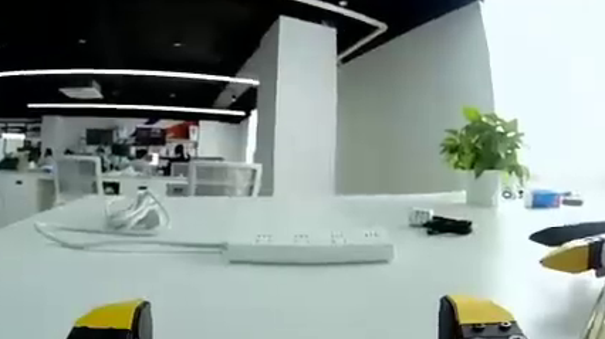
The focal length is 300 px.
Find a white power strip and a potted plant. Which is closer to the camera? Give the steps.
White power strip: pixel (330, 246), depth ≈ 34.6 cm
Potted plant: pixel (482, 148), depth ≈ 88.5 cm
Compare the depths: 34.6 < 88.5
Answer: white power strip
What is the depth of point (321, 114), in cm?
314.9
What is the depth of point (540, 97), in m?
1.674
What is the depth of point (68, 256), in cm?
27.3
